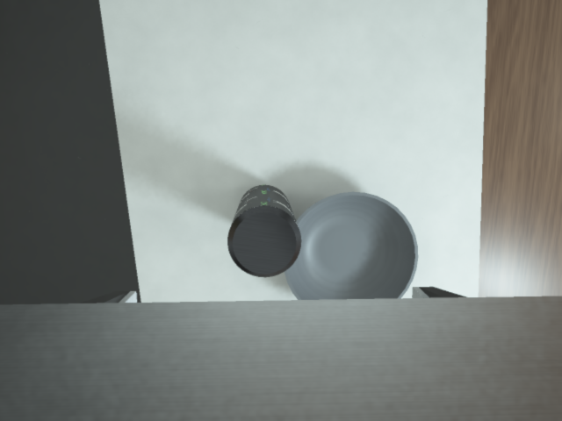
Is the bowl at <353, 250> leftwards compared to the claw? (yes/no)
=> No.
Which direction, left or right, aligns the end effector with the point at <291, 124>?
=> Right.
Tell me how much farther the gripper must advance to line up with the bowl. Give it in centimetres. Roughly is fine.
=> About 26 cm.
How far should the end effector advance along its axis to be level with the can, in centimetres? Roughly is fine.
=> About 13 cm.
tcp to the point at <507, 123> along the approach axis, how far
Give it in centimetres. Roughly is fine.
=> About 27 cm.
